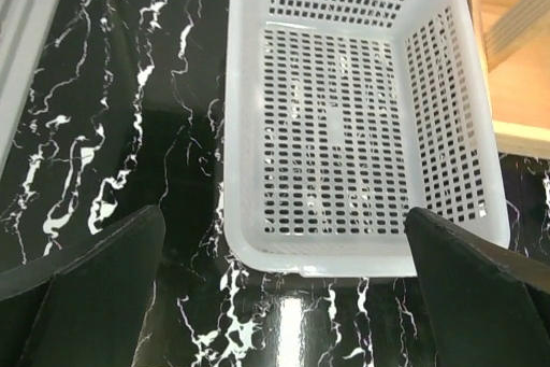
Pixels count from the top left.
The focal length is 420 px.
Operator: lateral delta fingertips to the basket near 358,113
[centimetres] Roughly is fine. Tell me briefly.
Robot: The off-center distance of the basket near 358,113 from the gripper centerline is 8 cm right.
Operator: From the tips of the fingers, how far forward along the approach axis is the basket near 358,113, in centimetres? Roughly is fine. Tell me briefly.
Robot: Along the tool axis, the basket near 358,113 sits beyond the tool tip by 30 cm.
